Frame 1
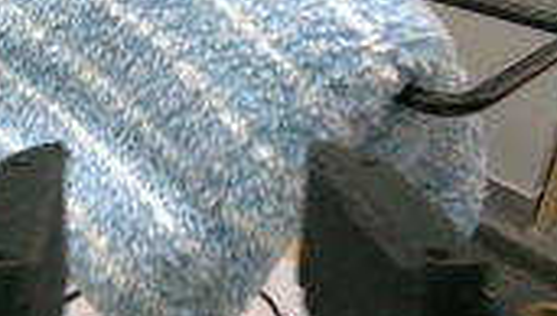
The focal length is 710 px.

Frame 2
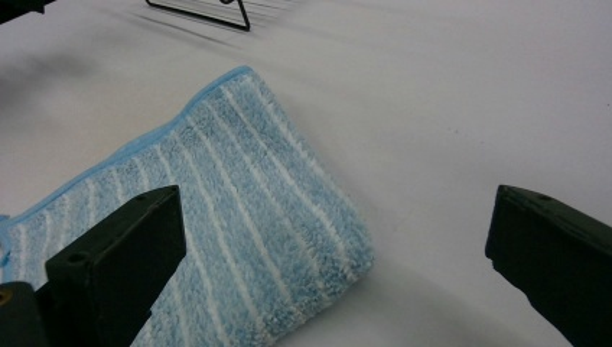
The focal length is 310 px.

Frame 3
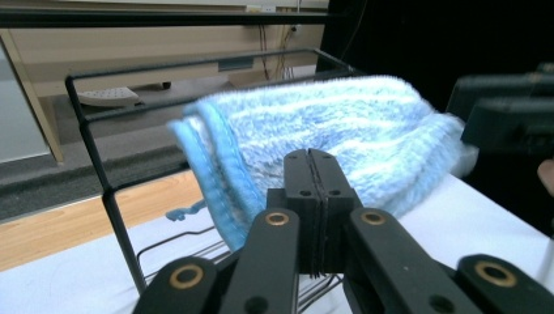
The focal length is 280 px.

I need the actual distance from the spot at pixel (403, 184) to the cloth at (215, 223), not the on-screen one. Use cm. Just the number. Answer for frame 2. 10.3
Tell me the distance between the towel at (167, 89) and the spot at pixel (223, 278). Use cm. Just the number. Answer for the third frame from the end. 4.5
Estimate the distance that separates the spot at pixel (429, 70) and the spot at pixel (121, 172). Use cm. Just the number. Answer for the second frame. 21.9
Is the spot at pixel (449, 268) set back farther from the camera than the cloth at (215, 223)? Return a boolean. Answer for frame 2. false
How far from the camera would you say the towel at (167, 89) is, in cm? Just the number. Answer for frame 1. 16.3
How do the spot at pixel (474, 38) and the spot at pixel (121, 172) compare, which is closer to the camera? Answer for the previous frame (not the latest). spot at pixel (121, 172)
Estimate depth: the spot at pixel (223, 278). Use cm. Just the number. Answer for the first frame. 15.6
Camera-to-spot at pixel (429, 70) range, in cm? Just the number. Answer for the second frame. 22.3
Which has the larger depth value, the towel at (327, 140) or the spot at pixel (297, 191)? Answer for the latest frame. towel at (327, 140)
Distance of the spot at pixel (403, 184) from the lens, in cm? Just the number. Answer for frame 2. 16.6
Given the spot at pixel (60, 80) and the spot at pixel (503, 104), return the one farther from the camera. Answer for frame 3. spot at pixel (60, 80)
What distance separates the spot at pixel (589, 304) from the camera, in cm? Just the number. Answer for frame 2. 6.3
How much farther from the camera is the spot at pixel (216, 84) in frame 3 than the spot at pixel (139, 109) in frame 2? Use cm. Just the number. 188.9
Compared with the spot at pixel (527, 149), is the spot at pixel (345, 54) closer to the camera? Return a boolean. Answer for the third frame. false
